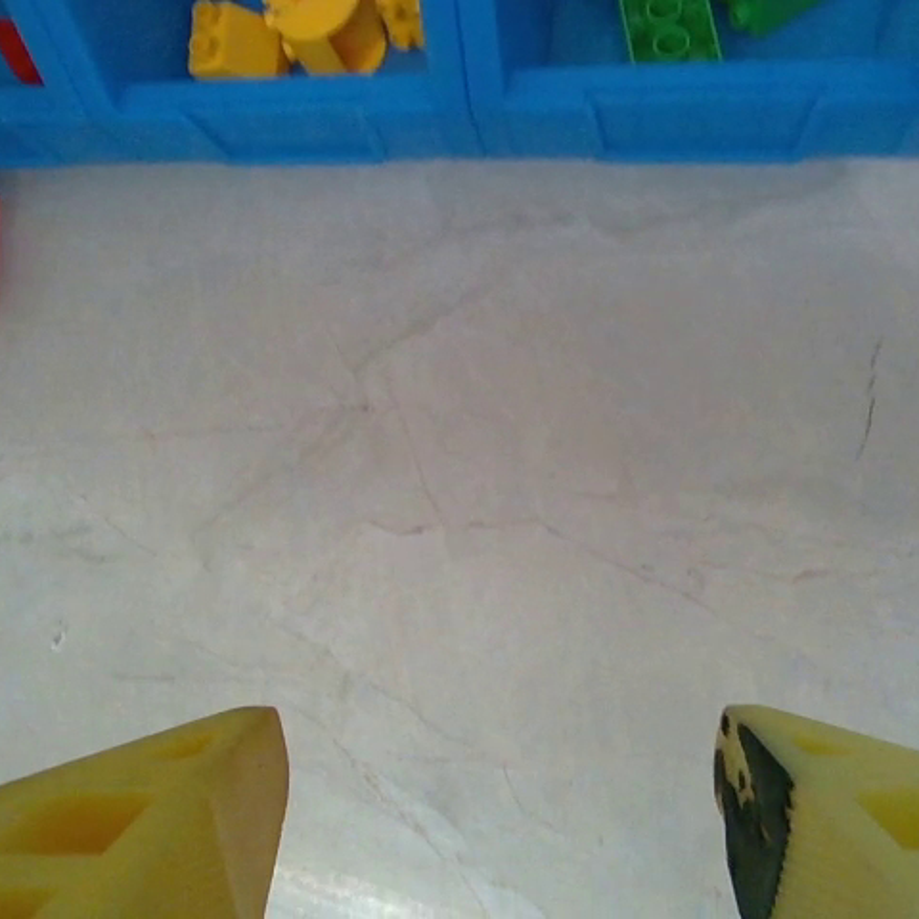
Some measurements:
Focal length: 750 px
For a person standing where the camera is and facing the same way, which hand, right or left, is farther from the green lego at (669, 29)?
left
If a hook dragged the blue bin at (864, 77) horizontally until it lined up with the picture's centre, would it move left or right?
left
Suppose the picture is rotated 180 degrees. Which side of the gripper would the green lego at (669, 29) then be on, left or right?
left
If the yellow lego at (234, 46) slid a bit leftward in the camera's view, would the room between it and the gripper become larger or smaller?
larger
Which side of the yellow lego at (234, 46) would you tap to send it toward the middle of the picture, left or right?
left
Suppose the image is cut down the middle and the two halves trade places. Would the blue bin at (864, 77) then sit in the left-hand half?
yes
